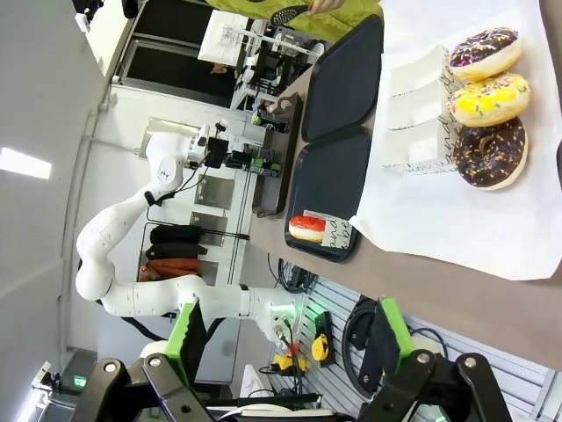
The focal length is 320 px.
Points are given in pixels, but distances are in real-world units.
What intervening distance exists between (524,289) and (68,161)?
3953 mm

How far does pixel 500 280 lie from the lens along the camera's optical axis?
0.279m

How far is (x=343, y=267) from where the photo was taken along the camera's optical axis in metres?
0.573

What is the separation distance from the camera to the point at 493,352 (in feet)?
1.231

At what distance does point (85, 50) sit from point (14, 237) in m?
2.035

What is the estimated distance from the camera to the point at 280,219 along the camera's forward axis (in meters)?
0.918

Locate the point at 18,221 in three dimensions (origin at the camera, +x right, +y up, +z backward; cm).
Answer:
(-225.6, -3.9, -205.4)

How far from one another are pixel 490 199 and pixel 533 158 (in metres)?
0.068

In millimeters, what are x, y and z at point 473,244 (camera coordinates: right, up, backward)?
(207, -30, -300)

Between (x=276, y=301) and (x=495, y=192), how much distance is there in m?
0.846

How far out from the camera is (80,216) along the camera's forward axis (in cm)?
372.1

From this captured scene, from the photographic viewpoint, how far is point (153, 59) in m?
4.068

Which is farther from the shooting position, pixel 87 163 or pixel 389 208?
pixel 87 163

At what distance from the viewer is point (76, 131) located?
307.6cm

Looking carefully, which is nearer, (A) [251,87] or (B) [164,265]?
(A) [251,87]

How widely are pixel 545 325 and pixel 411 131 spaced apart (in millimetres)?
285

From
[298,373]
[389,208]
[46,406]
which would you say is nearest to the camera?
[389,208]

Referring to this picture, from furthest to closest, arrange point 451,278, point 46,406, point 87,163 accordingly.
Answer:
point 87,163 → point 46,406 → point 451,278

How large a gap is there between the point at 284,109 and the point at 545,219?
91.9 cm

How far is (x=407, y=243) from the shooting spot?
384 mm

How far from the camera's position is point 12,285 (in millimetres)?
2015

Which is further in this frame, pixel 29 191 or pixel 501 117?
pixel 29 191

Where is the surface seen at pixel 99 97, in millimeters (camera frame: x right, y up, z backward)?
(-2415, 1594, -3536)
